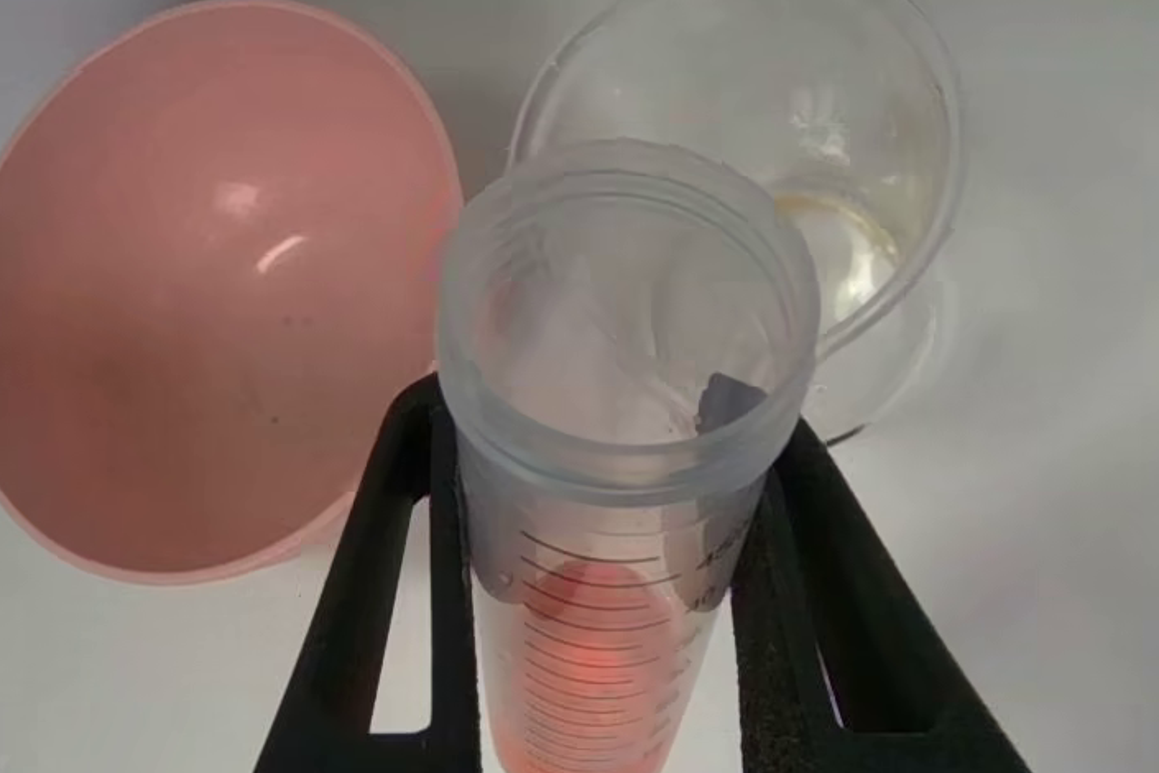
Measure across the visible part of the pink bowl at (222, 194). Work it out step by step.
True size ≈ 14.8 cm
Edges: (50, 547), (353, 26)
Size in the image = √((353 - 50)² + (547 - 26)²) = 603 px
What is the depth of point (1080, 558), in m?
0.25
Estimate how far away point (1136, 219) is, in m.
0.26
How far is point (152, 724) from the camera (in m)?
0.34
